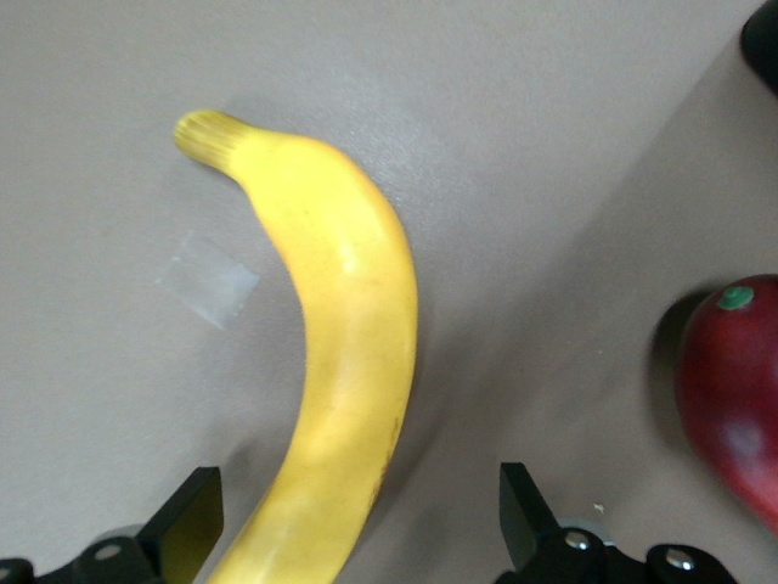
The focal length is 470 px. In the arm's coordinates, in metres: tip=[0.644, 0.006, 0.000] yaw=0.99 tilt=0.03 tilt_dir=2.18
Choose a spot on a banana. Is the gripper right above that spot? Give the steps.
Banana: pixel (331, 224)
Spot straight below the gripper: (363, 475)
Error right in the image ≈ -0.005 m
Error up in the image ≈ 0.085 m
Image right, in the arm's axes = (cos(yaw), sin(yaw)) = (cos(0.99), sin(0.99)) = (0.549, 0.836)
Image up, in the arm's axes = (-sin(yaw), cos(yaw)) = (-0.836, 0.549)
Move = error right × image right + error up × image up = -0.005 × (0.549, 0.836) + 0.085 × (-0.836, 0.549) = (-0.074, 0.042) m
New position = tip + move = (0.644, 0.006) + (-0.074, 0.042) = (0.570, 0.048) m
Distance to move = √((-0.074)² + 0.042²) = 0.085 m
Lined up (within 0.02 m)? 0.085 ≥ 0.02, so no
